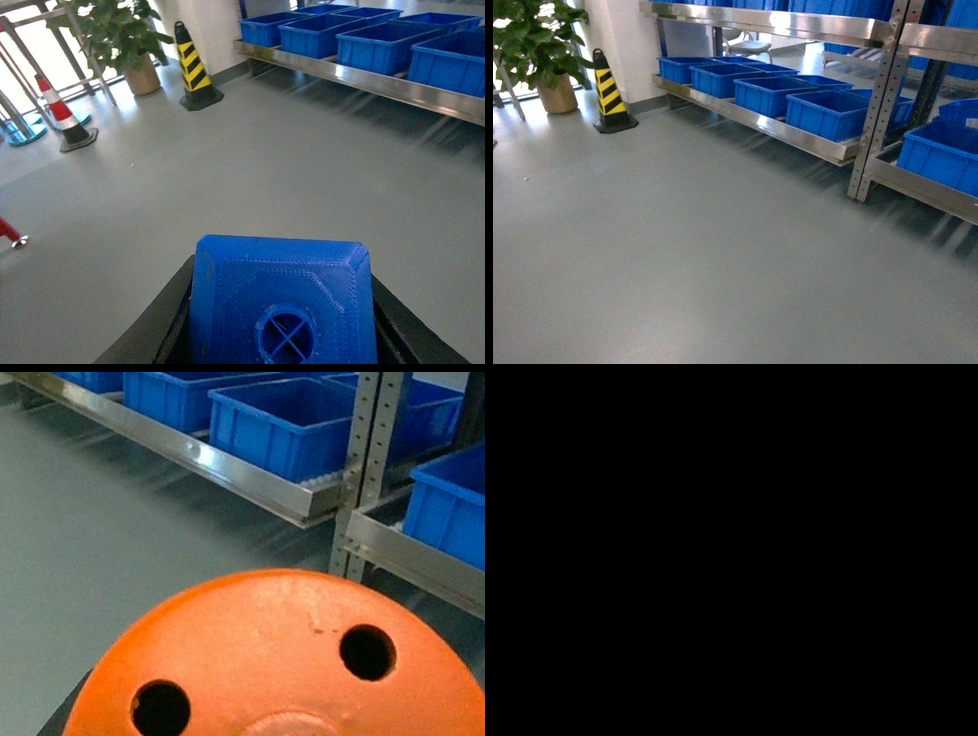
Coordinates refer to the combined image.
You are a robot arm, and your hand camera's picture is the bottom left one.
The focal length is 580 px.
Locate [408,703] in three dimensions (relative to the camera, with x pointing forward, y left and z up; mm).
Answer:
(78, -21, -19)

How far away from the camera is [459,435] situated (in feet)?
6.481

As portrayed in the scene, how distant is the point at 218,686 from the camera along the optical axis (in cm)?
7.7

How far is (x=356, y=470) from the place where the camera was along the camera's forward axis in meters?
1.511

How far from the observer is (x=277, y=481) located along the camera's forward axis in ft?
5.034

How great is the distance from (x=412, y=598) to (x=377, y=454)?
507mm

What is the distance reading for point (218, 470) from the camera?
5.499 feet

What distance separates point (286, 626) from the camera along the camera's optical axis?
0.081m

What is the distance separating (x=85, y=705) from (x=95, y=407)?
2.125 metres

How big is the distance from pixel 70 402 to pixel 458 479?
1463mm

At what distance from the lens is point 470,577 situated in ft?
4.140

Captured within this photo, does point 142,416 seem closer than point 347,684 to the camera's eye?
No

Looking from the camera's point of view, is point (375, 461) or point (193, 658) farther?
point (375, 461)

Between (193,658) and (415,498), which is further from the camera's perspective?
(415,498)

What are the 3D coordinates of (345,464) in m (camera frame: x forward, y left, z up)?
(1.681, -0.291, 0.260)

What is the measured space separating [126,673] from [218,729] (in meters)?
0.015

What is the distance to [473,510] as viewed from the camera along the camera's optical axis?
4.008 ft
